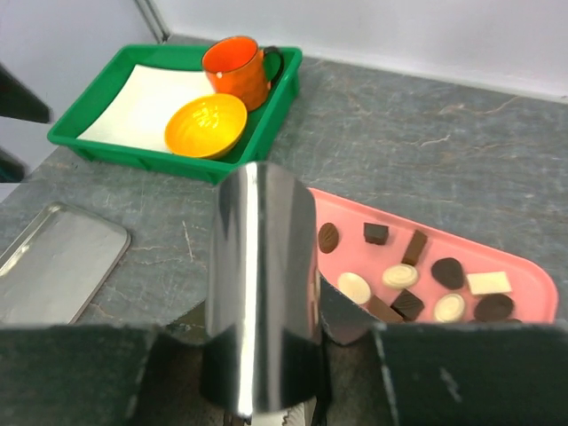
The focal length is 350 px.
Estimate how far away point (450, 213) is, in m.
0.404
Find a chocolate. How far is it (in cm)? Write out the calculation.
Position in the image: (446, 270)
Edge pixels: (448, 257), (448, 288)
Size in the image = 288 − 257 = 31 px
Actual size ≈ 3.2 cm
Distance from the camera = focal length × actual size / size in the image = 350 × 3.2 / 31 = 36.1 cm
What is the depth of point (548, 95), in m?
0.466
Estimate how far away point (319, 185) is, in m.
0.464
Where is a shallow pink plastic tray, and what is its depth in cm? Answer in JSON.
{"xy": [535, 295], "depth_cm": 33.7}
